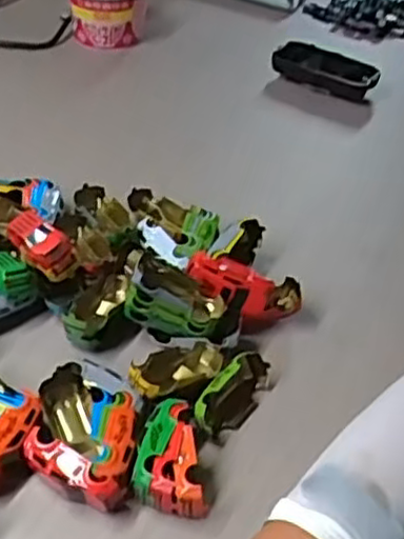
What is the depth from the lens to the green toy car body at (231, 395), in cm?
46.6
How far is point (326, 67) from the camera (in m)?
0.730
